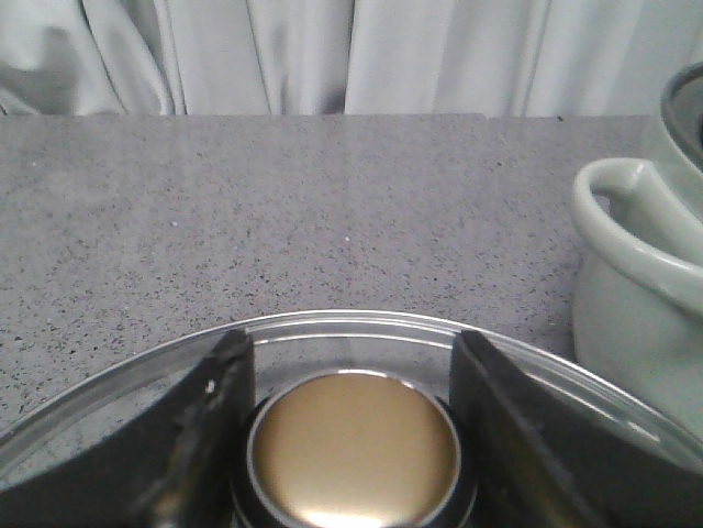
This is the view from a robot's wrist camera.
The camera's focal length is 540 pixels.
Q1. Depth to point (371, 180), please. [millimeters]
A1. 432 millimeters

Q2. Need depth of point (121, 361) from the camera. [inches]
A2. 10.6 inches

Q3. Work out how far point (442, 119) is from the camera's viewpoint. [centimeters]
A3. 53.5 centimeters

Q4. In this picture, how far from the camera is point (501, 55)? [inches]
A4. 20.2 inches

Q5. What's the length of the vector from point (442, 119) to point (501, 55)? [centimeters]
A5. 7.8 centimeters

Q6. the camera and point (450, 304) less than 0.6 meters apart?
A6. Yes

